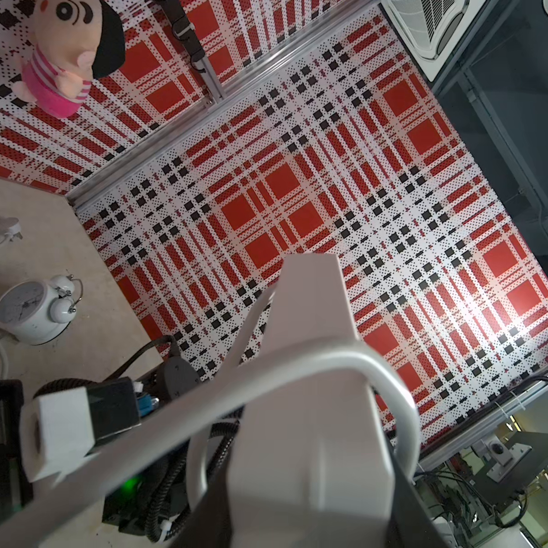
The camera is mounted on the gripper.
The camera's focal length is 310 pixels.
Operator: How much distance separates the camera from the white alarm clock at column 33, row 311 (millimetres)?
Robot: I'd say 431 millimetres.
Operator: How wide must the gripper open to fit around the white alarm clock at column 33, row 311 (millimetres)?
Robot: I'd put it at 95 millimetres.
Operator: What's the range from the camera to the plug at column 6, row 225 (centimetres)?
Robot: About 52.9 centimetres.
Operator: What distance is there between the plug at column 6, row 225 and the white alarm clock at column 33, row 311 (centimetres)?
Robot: Approximately 20.9 centimetres.
